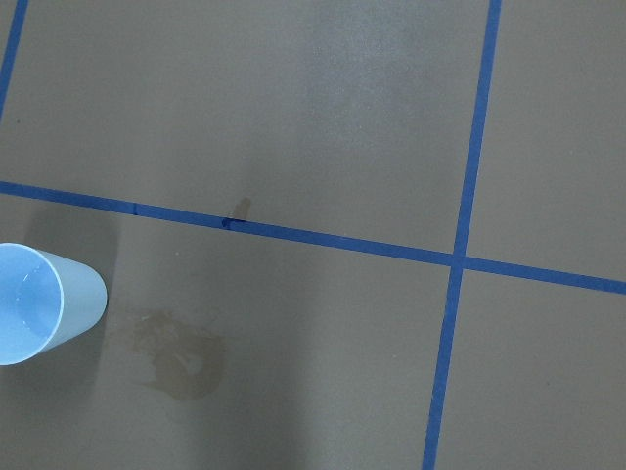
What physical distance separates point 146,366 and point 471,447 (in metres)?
0.266

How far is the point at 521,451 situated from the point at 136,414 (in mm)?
306

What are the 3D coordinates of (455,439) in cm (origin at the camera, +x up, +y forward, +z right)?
(-16.1, 35.4, 11.1)

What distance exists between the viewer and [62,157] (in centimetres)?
37.6

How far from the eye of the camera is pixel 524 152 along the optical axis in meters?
0.367

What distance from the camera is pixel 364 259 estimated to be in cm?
36.4

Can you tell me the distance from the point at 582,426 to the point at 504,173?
0.208 m

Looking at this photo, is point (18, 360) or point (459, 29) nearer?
point (18, 360)

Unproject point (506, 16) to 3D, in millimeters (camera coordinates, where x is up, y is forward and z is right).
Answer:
(181, 375, 161)

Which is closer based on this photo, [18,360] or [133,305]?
[18,360]

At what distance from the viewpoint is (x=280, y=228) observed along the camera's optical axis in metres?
0.368

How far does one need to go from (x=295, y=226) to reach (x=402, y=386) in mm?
153

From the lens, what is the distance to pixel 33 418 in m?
0.363

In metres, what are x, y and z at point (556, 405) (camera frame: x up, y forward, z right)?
(-0.136, 0.354, 0.191)

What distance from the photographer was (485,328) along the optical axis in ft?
1.177

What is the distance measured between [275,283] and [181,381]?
0.108m

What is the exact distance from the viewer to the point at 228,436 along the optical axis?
0.357 metres

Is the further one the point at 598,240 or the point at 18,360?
the point at 598,240

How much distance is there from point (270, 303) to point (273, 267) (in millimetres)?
28

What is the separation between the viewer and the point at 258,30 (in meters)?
0.379

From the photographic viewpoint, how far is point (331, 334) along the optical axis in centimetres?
36.1
